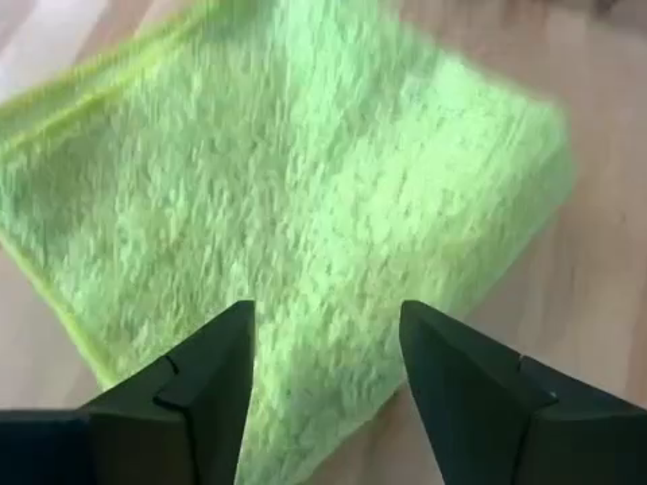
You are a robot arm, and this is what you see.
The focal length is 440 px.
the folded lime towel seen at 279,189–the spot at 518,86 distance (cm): 10.4
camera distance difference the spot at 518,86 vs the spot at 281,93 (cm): 2.4
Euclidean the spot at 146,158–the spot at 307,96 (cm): 5.7
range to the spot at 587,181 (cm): 16.1
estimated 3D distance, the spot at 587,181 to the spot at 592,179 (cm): 0.2
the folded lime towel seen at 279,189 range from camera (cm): 13.7
